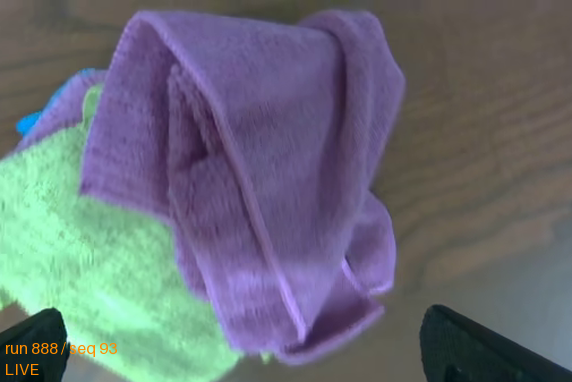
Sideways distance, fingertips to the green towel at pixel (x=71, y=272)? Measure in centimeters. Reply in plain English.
Roughly 7.9 centimeters left.
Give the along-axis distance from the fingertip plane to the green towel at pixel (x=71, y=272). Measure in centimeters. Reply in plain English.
The green towel at pixel (x=71, y=272) is 7.3 centimeters ahead.
